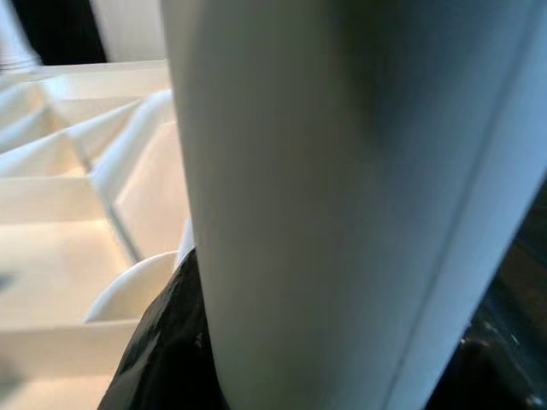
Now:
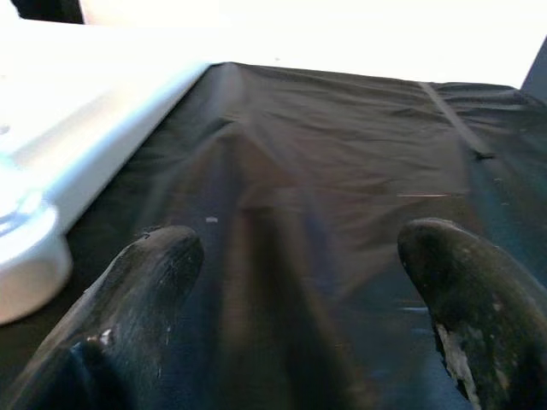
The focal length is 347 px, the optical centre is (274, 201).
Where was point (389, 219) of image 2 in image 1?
out of view
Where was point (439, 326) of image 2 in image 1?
on the gripper
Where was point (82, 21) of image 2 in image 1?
[109, 59]
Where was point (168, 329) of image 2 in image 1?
on the gripper
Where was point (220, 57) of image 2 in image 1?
hidden
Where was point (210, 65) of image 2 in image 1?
hidden
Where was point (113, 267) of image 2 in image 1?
on the gripper
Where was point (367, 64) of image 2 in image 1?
hidden
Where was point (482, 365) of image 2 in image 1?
on the gripper
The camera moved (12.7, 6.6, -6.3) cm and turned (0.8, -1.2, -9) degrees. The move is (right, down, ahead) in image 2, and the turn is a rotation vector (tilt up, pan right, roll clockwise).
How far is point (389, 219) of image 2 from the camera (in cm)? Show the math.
In image 1: out of view, so can't triangulate
Estimated depth ≈ 23.4 cm
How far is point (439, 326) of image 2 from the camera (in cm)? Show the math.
In image 1: it moves with the camera, so can't triangulate
Estimated depth ≈ 8.1 cm
